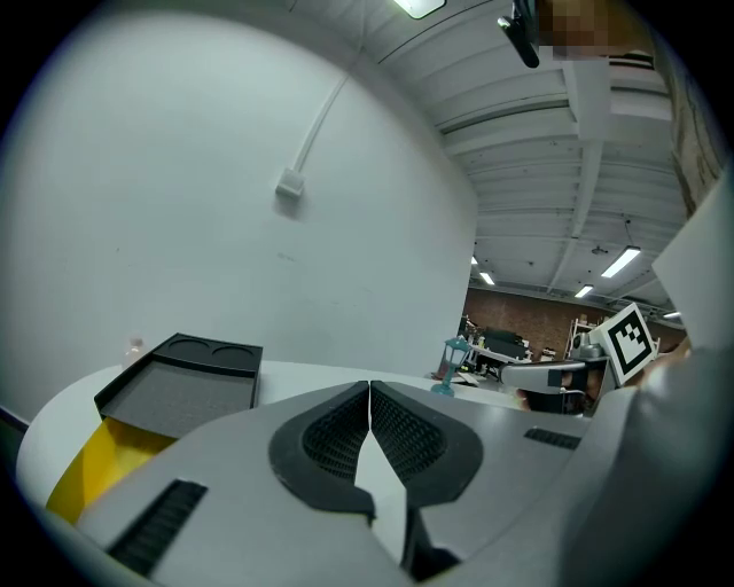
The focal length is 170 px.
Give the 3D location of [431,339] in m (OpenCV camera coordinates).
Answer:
(0.568, 0.375, 1.419)

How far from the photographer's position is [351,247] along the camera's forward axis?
77.4cm

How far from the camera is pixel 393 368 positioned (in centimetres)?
112.6

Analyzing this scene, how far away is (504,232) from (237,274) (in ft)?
11.395

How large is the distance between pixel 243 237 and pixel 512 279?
19.165 ft

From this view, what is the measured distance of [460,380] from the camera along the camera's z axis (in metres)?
1.394

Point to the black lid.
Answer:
(182, 385)

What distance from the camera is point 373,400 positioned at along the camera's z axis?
0.101 metres

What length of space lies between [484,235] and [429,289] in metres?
2.277

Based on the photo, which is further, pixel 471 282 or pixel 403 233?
pixel 471 282

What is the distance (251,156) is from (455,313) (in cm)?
196.0

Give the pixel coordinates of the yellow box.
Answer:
[98, 463]

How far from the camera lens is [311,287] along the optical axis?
68.3 cm

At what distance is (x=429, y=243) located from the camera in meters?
1.172

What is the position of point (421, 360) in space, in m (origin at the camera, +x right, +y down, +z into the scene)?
(0.461, 0.533, 1.355)

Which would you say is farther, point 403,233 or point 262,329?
point 403,233

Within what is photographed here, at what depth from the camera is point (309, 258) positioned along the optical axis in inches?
25.91

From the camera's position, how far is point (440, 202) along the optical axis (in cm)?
121.2

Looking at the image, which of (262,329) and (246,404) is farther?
(262,329)
